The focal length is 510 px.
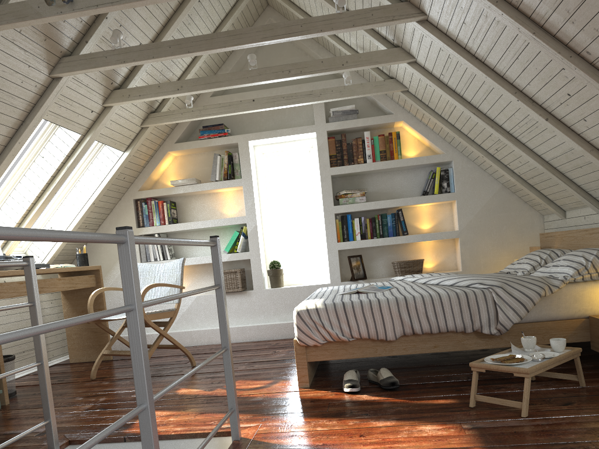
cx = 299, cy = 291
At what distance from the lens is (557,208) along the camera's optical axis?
381cm

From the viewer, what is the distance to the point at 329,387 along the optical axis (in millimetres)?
2747

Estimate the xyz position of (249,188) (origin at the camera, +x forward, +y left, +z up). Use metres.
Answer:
(4.58, 0.45, 0.92)

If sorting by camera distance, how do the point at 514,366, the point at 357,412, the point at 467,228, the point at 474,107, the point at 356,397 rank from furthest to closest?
1. the point at 467,228
2. the point at 474,107
3. the point at 356,397
4. the point at 357,412
5. the point at 514,366

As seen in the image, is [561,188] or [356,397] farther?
[561,188]

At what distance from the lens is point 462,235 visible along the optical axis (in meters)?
4.38

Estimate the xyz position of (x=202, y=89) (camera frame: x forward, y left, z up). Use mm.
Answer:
(3424, 648, 1342)

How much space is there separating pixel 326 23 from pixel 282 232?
2405mm

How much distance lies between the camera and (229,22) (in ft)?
13.2

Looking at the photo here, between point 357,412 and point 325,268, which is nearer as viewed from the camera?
point 357,412

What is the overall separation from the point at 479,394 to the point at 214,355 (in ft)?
4.14

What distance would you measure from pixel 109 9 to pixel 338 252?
9.17 ft

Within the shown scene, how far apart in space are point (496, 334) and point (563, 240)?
4.83 ft

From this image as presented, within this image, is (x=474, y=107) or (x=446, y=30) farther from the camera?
(x=474, y=107)

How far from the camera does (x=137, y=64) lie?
9.49 feet

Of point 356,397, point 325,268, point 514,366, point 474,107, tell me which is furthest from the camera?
point 325,268

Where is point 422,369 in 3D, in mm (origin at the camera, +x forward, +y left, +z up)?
(2942, -701, -449)

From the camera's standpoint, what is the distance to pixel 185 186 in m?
4.65

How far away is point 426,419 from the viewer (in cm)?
209

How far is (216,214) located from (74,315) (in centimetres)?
154

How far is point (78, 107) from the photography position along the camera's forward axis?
3333mm

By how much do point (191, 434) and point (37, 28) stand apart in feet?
7.18

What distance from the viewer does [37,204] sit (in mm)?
3688
